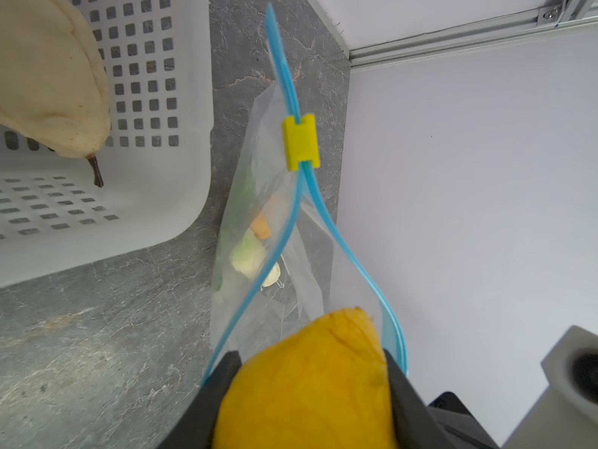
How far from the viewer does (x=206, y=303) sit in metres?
0.313

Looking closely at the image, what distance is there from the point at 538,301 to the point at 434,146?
35.7 centimetres

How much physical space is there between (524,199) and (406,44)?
0.396 metres

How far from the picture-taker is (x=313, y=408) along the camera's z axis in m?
0.061

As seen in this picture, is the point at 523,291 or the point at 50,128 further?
the point at 523,291

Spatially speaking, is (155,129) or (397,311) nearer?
(155,129)

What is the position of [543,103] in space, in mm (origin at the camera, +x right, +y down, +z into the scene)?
(464, -215, 475)

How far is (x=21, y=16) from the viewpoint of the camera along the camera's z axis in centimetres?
11.1

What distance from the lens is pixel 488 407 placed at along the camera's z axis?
55.4 cm

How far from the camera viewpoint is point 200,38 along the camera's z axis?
0.492 ft

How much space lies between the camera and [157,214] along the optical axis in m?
0.147

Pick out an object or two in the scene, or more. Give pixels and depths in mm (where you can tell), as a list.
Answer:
- zipper (289,77)
- white perforated basket (153,218): 144 mm
- zip-top bag (247,218)
- beige pear (32,77): 118 mm

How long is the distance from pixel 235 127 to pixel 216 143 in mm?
37

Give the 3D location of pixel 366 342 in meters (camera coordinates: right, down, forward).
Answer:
(0.019, 0.031, 0.073)

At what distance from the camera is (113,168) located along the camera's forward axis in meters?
0.174

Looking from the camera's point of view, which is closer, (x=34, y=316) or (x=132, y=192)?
(x=132, y=192)

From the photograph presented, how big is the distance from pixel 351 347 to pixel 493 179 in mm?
607

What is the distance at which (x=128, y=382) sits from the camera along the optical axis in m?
0.243
